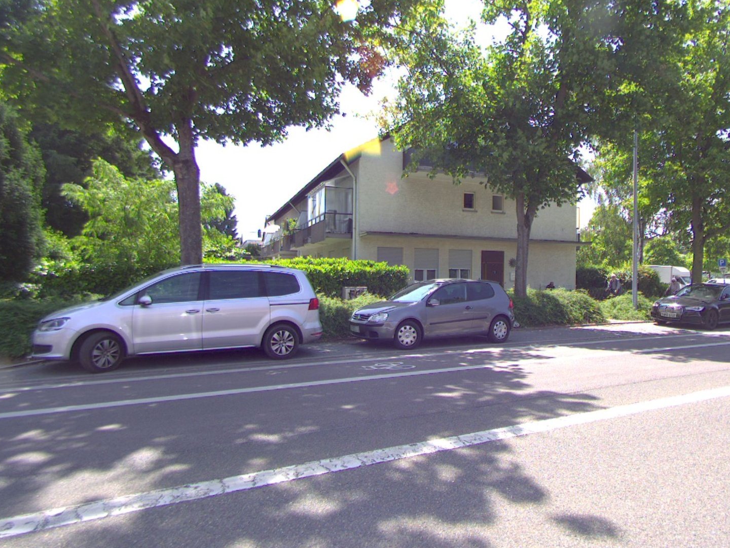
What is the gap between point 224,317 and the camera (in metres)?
9.03

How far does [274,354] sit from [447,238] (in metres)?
15.6

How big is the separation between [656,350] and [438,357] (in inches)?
174

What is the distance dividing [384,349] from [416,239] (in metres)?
13.4

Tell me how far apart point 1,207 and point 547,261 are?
2221 cm

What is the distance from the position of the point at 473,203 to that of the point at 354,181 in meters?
6.00

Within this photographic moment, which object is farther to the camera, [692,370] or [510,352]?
[510,352]

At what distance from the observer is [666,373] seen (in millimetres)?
7092

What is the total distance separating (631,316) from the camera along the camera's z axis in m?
16.9

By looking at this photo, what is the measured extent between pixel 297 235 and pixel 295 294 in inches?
766

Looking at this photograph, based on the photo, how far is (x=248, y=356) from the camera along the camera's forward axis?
9.29 metres

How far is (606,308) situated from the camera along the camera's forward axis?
716 inches

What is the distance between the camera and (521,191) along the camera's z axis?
15.8 m

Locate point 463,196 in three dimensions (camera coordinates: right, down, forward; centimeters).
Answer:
(523, -391, 2599)

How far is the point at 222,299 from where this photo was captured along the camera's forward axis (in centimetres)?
903

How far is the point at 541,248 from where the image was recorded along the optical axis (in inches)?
995

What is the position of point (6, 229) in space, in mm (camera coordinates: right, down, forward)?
(-9244, -1128, 13736)

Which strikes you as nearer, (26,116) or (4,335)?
(4,335)

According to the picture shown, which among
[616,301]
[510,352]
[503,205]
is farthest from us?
[503,205]

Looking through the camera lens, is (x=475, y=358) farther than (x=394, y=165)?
No

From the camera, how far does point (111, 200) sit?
1556 cm

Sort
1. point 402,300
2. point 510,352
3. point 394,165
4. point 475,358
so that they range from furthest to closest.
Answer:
point 394,165
point 402,300
point 510,352
point 475,358

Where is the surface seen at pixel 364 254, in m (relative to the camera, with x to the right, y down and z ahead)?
(0.01, -0.84, 22.42)
